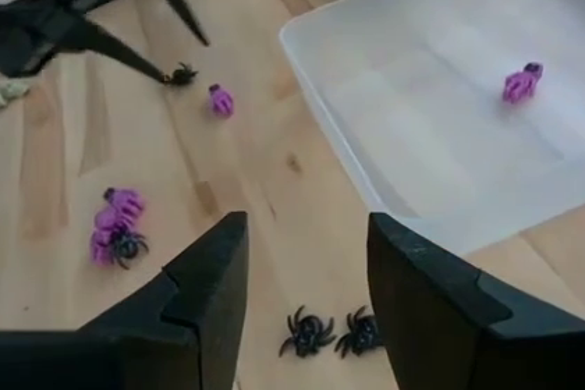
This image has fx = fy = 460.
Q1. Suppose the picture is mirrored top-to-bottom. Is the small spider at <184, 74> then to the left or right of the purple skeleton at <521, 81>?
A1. Left.

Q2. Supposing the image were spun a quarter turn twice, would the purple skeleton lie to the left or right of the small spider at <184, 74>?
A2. Left.

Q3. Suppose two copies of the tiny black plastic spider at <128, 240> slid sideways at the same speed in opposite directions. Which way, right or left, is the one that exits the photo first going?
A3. Left.

